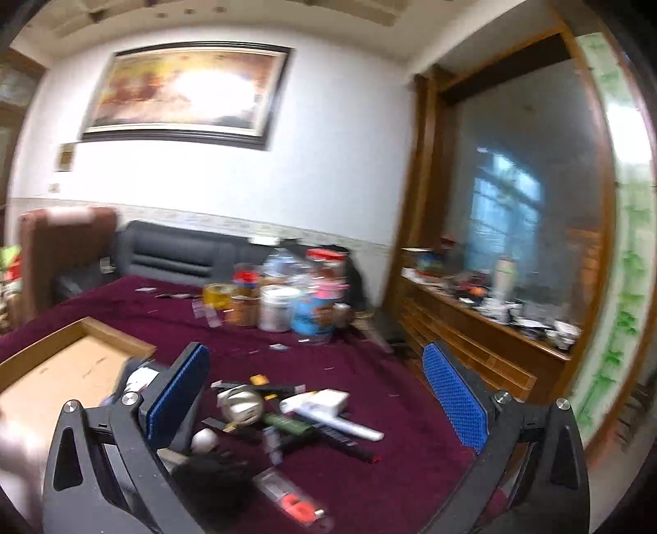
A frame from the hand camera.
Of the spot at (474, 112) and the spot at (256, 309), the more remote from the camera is the spot at (474, 112).
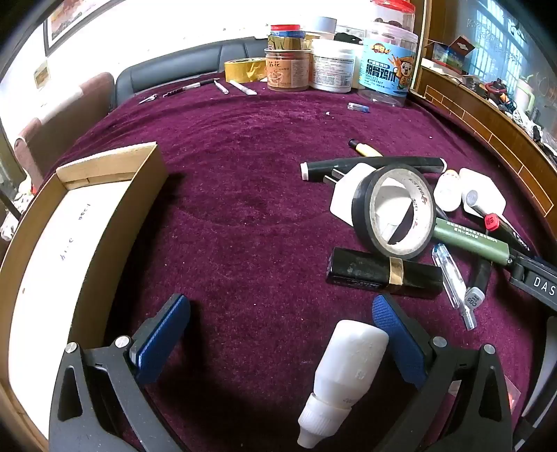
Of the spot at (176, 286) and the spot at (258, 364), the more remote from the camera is the spot at (176, 286).
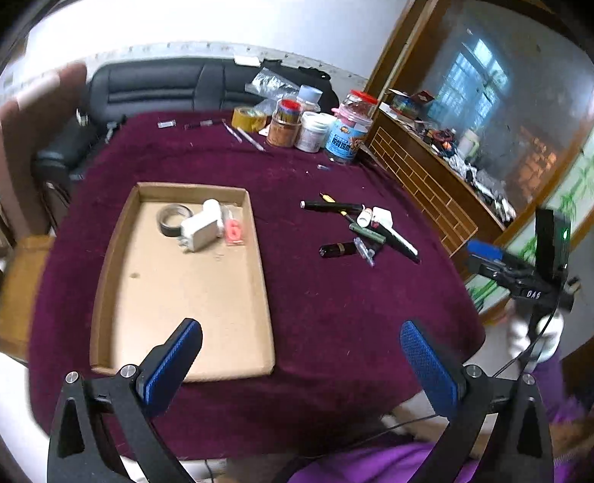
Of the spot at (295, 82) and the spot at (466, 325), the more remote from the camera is the spot at (295, 82).
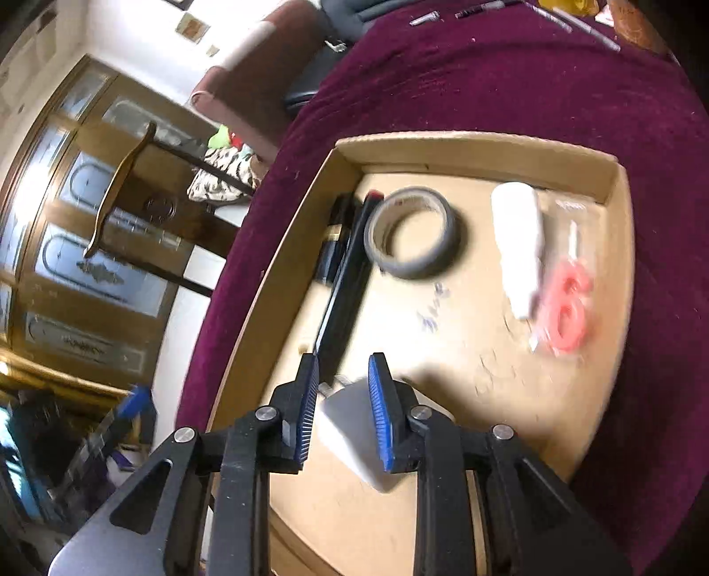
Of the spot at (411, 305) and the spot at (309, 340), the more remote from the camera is the spot at (309, 340).
